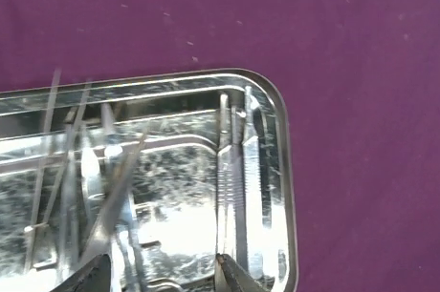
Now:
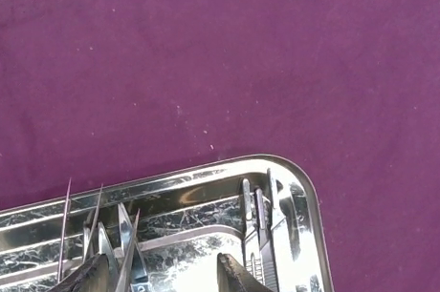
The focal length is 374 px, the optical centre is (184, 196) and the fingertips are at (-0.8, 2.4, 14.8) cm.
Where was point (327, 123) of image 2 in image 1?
[300, 50]
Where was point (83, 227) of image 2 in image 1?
[65, 124]
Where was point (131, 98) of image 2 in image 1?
[121, 0]
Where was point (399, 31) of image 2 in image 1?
out of view
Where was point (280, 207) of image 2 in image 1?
[253, 124]
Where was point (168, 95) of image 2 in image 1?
[158, 2]
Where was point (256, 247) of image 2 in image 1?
[228, 160]
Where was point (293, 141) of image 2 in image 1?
[268, 62]
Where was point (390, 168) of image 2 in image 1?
[349, 100]
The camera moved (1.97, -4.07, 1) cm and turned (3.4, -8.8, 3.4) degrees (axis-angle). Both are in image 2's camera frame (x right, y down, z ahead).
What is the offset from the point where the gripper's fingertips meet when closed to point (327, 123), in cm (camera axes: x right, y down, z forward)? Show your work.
Same point in image 1: (300, 50)
Lens distortion: small
Corrected for the turn = (300, 50) rotated by (-3.4, 8.8, -3.4) degrees = (354, 59)
Parallax in y = 59 - 123 = -64 px
Pixels from centre = 59 - 196 = -137 px
Depth = (focal length * move down - pixels from centre * move ahead) / parallax = (374 * (-4.07) - (-137) * 1) / (-64) = (-1522.18 - (-137)) / (-64) = -1385.18 / (-64) = 21.6 cm
Right of the camera = (x - centre x) * depth / focal length = (327 - 184) * 21.6 / 374 = 8.3 cm
Down from the camera = (y - centre y) * depth / focal length = (123 - 196) * 21.6 / 374 = -4.2 cm
Offset = (right, down, depth) - fingertips = (8.3, -4.2, 21.6) - (-0.8, 2.4, 14.8) = (9.1, -6.6, 6.8) cm
Would the fingertips close on that exact spot? no
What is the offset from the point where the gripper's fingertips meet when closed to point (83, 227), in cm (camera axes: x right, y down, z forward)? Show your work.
Same point in image 1: (65, 124)
Lens distortion: small
Corrected for the turn = (65, 124) rotated by (-3.4, 8.8, -3.4) degrees = (123, 154)
Parallax in y = 154 - 227 = -73 px
Pixels from centre = 154 - 196 = -42 px
Depth = (focal length * move down - pixels from centre * move ahead) / parallax = (374 * (-4.07) - (-42) * 1) / (-73) = (-1522.18 - (-42)) / (-73) = -1480.18 / (-73) = 20.3 cm
Right of the camera = (x - centre x) * depth / focal length = (83 - 184) * 20.3 / 374 = -5.5 cm
Down from the camera = (y - centre y) * depth / focal length = (227 - 196) * 20.3 / 374 = 1.7 cm
Offset = (right, down, depth) - fingertips = (-5.5, 1.7, 20.3) - (-0.8, 2.4, 14.8) = (-4.7, -0.7, 5.5) cm
Would the fingertips close on that exact spot? no
